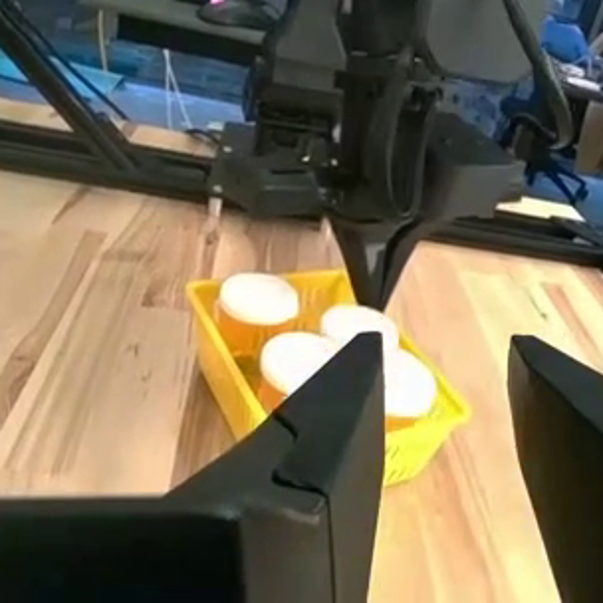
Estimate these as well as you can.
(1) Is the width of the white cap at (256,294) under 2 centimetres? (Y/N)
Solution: N
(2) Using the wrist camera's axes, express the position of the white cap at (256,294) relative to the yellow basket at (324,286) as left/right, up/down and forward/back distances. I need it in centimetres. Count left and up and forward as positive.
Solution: 3.2, -0.1, -6.6
